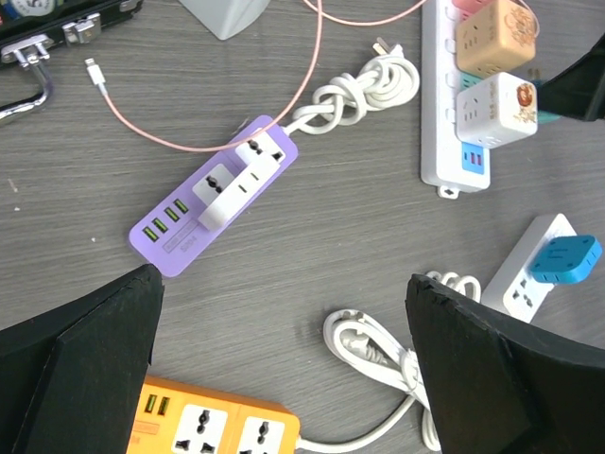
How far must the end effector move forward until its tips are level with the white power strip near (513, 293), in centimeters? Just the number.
15.4
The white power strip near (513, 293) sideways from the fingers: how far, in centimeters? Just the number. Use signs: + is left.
-25.3
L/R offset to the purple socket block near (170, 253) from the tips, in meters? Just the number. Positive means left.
0.088
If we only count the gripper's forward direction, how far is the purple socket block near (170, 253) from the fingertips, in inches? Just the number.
4.0
